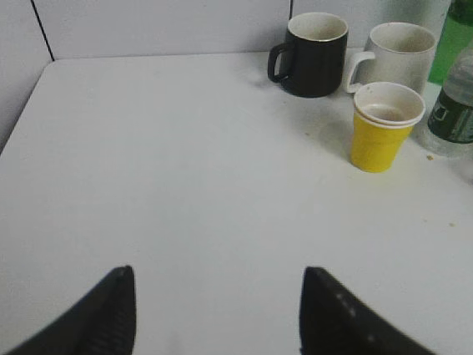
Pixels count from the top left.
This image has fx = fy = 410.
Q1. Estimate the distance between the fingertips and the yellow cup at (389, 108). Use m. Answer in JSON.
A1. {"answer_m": 0.415}

